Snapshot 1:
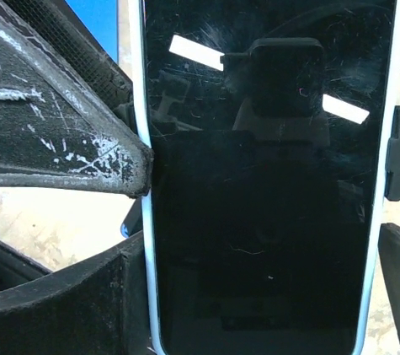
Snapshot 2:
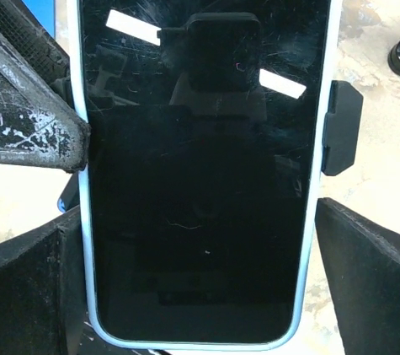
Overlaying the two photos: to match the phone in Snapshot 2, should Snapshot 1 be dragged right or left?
left
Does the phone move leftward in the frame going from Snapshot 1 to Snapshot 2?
yes
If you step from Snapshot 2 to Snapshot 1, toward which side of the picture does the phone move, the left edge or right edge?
right edge
